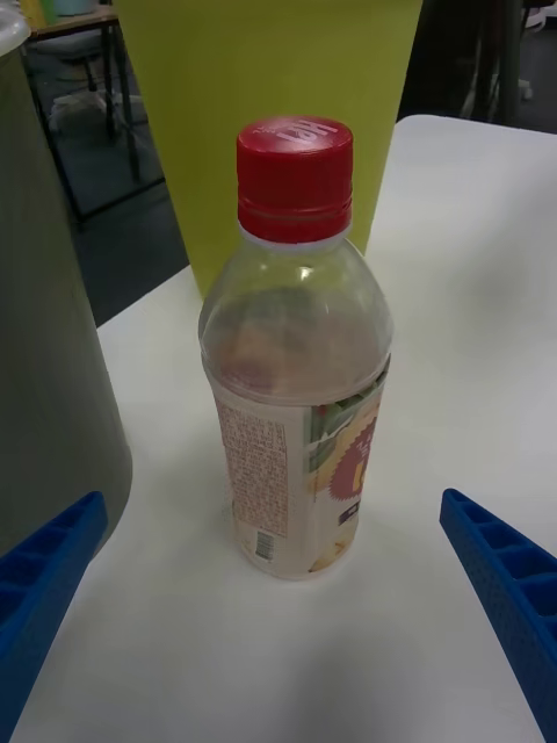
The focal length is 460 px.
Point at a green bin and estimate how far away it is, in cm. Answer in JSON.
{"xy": [266, 71], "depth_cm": 24.4}
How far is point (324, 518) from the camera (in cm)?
20.1
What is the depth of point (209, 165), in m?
0.30
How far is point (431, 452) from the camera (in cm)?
29.9
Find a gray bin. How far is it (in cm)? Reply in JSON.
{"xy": [46, 348], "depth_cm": 17.1}
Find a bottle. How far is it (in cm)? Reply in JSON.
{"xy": [299, 384], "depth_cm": 13.9}
